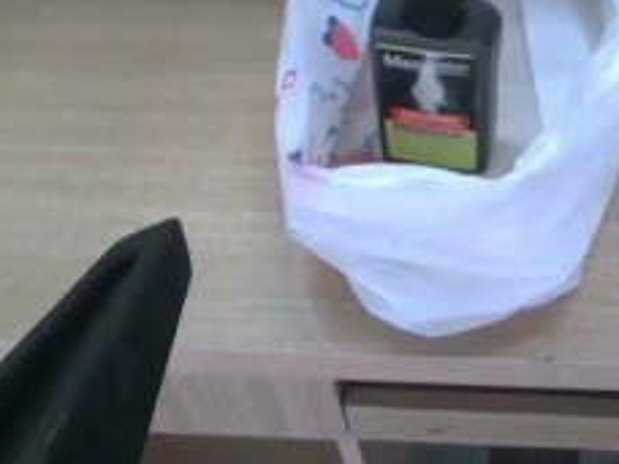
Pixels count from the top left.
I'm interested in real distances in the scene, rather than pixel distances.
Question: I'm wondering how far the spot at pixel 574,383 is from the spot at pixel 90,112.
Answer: 12.7 inches.

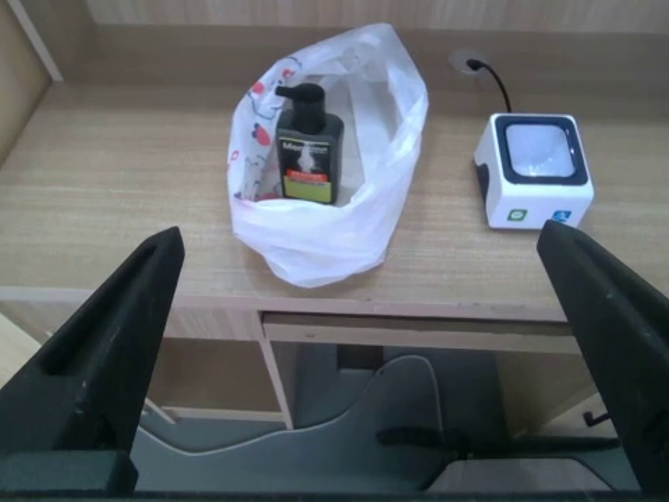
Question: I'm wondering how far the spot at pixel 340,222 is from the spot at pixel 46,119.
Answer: 17.3 inches.

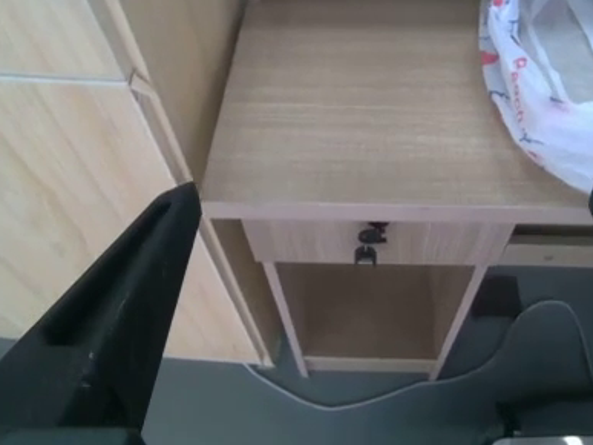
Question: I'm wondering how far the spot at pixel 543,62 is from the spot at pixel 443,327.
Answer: 19.0 inches.

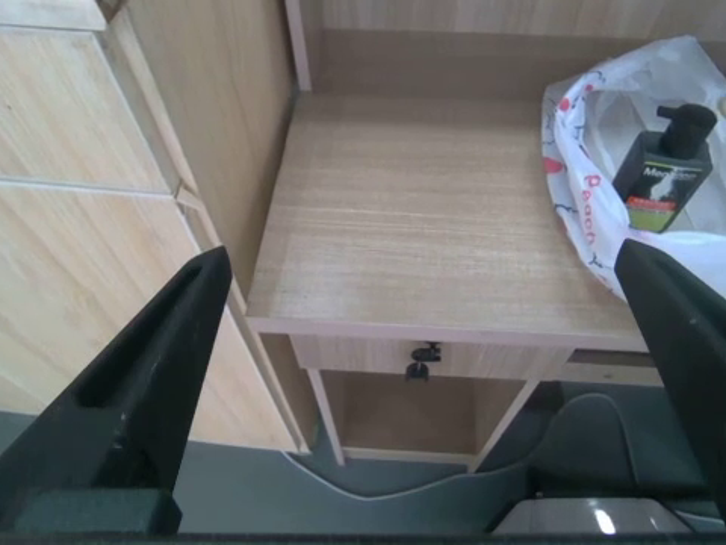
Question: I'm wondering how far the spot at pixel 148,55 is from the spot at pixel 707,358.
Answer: 13.1 inches.

